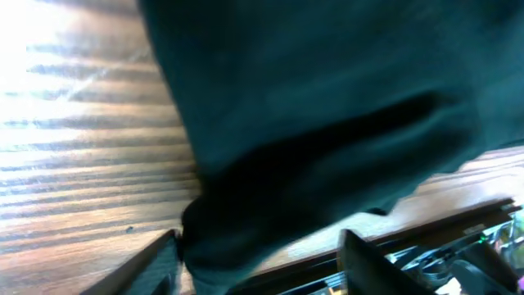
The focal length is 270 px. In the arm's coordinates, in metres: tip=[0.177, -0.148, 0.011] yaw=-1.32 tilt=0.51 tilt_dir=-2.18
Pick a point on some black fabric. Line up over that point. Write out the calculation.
Black fabric: pixel (345, 97)
Going straight down, the gripper lands at: (249, 214)
Error right in the image ≈ 0.041 m
Error up in the image ≈ 0.035 m
Image right, in the arm's axes = (cos(yaw), sin(yaw)) = (cos(-1.32), sin(-1.32)) = (0.248, -0.969)
Image up, in the arm's axes = (-sin(yaw), cos(yaw)) = (0.969, 0.248)
Move = error right × image right + error up × image up = 0.041 × (0.248, -0.969) + 0.035 × (0.969, 0.248) = (0.044, -0.031) m
Target = tip + move = (0.177, -0.148) + (0.044, -0.031) = (0.221, -0.179) m
Length of the move = √(0.044² + (-0.031)²) = 0.054 m
Lined up before the move (within 0.02 m)? 0.054 ≥ 0.02, so no
